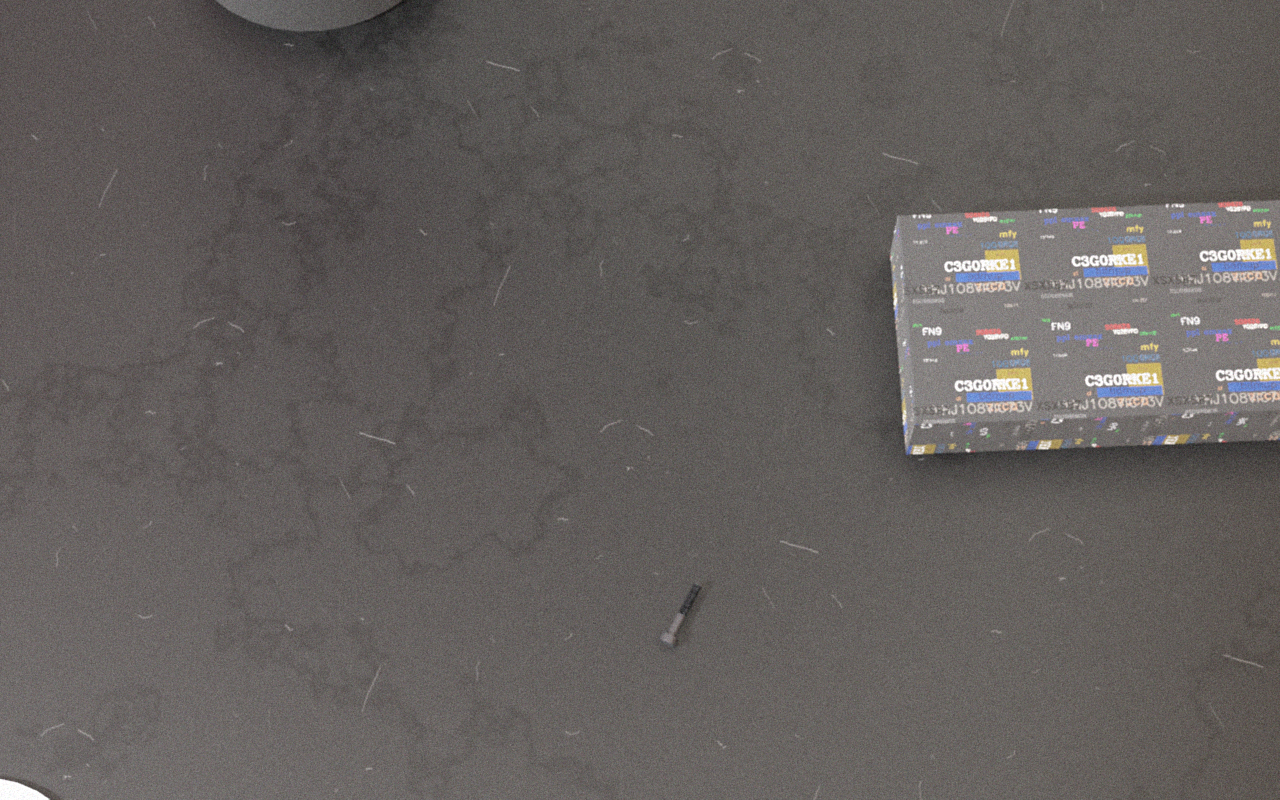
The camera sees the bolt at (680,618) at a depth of 80.9 centimetres.
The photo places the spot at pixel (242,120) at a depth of 89.7 centimetres.
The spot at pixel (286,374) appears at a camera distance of 85.6 centimetres.
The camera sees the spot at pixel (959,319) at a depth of 81.2 centimetres.
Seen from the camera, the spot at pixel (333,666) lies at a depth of 81.3 centimetres.
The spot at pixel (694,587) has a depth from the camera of 81.4 centimetres.
